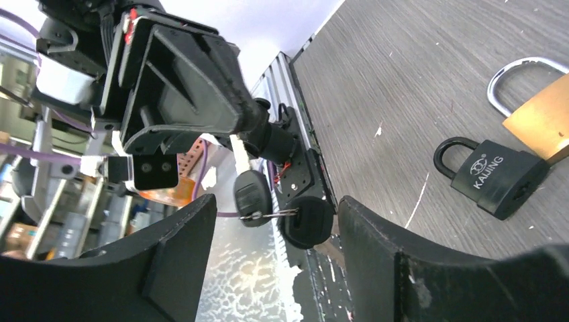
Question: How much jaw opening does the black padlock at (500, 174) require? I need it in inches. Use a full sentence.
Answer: A grasp on the black padlock at (500, 174) requires a jaw opening of about 2.0 inches.

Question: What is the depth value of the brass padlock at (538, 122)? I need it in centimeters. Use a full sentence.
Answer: Looking through the camera, the brass padlock at (538, 122) is about 23.4 centimeters away.

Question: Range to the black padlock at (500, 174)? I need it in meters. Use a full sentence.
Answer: In camera coordinates, the black padlock at (500, 174) has a depth of 0.233 meters.

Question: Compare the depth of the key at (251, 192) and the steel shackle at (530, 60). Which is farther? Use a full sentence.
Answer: Of the key at (251, 192) and the steel shackle at (530, 60), the one farther from the camera is the steel shackle.

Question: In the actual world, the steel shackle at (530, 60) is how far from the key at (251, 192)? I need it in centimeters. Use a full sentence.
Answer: Measured in 3D, the distance from the steel shackle at (530, 60) to the key at (251, 192) is 29.2 centimeters.

